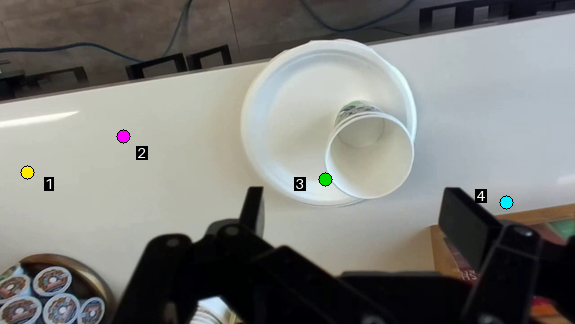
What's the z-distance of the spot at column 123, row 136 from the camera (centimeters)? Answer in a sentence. From the viewpoint of this photo, the spot at column 123, row 136 is 48.3 centimeters away.
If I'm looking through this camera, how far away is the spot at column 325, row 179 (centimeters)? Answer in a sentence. From where the picture was taken, the spot at column 325, row 179 is about 47.2 centimeters away.
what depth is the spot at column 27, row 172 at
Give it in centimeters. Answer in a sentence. The estimated depth of the spot at column 27, row 172 from the camera is 52.7 centimeters.
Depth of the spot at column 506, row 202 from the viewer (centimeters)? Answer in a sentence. The camera sees the spot at column 506, row 202 at a depth of 46.2 centimeters.
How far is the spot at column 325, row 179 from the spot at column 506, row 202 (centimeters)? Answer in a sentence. The spot at column 325, row 179 and the spot at column 506, row 202 sit about 25.6 centimeters from each other.
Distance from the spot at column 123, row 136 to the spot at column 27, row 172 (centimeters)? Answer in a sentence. The straight-line distance between the spot at column 27, row 172 and the spot at column 123, row 136 is 18.9 centimeters.
